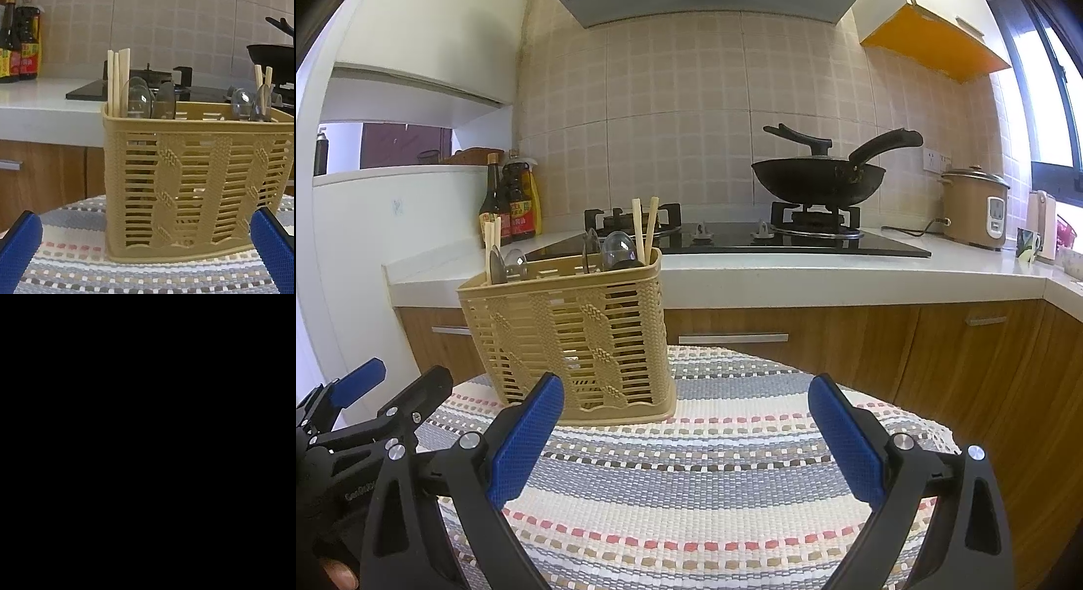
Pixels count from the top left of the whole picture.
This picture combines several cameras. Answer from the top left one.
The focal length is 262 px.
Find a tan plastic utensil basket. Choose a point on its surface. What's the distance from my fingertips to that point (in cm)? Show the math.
Where the fingertips would meet: at (146, 208), depth ≈ 13.1 cm
Tan plastic utensil basket: at (199, 181), depth ≈ 21.5 cm
Forward = object depth - fingertip depth = 21.5 - 13.1 = 8.4 cm
Right of the fingertips ≈ 4.5 cm
Down from the fingertips ≈ 0.0 cm
Straight-line distance = √(forward² + right² + down²) = √(8.4² + 4.5² + 0.0²) = 9.5 cm
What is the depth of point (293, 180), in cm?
39.5
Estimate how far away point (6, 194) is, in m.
0.396
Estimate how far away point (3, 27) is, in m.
0.624
